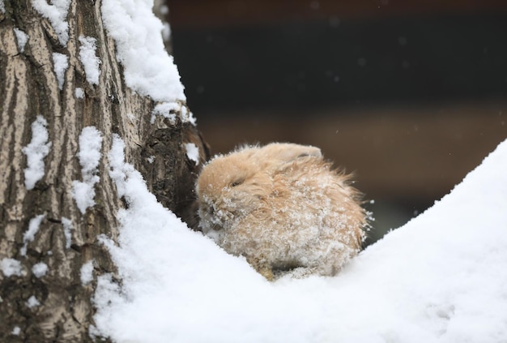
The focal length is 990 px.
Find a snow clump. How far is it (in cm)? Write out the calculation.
Position in the image: (87, 168)
Endpoints: (82, 213), (92, 126)
Size in the image = sqrt((92 - 82)^2 + (213 - 126)^2) = 88 px
True size: about 7.3 cm
Depth = focal length * true size / size in the image = 990 * 7.3 / 88 = 82.1 cm
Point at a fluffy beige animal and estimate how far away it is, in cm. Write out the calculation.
Position in the image: (280, 209)
Endpoints: (198, 180), (363, 237)
Size in the image = sqrt((363 - 198)^2 + (237 - 180)^2) = 175 px
True size: about 17.6 cm
Depth = focal length * true size / size in the image = 990 * 17.6 / 175 = 99.6 cm
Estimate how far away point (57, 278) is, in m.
0.793
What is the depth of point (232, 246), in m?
0.982
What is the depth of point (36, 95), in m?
0.814
